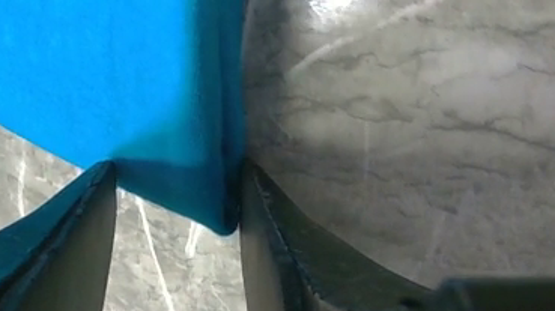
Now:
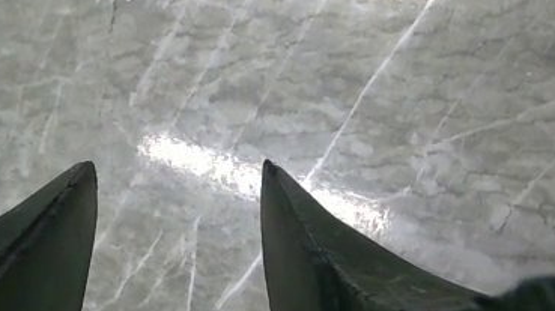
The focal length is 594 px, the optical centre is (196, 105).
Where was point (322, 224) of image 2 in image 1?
on the gripper
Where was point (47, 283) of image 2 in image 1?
on the gripper
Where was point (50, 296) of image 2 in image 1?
on the gripper
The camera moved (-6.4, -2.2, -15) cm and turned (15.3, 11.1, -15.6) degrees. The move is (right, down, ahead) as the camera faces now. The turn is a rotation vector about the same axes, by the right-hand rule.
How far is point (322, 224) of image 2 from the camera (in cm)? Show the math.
In image 1: it moves with the camera, so can't triangulate
Depth: about 10.2 cm
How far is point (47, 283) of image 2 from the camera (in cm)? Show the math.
In image 1: it moves with the camera, so can't triangulate
Depth: about 10.2 cm
